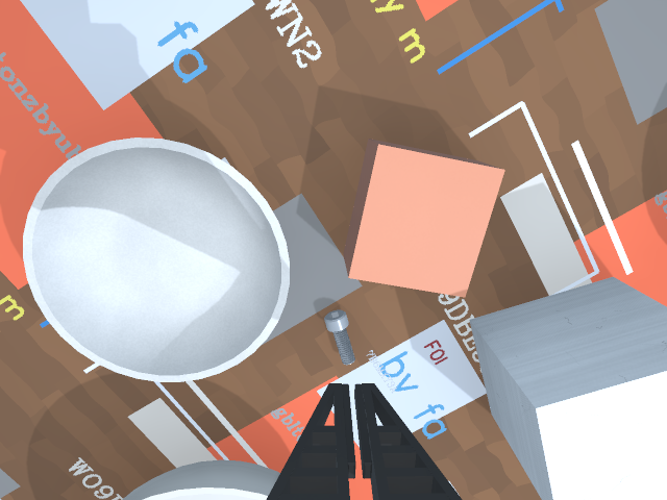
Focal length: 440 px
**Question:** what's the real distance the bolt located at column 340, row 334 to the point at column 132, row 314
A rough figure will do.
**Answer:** 8 cm

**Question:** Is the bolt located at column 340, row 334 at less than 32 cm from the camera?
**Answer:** yep

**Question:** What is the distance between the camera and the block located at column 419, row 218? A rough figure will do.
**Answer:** 15 cm

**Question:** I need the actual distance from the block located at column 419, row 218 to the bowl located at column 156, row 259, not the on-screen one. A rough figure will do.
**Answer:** 10 cm

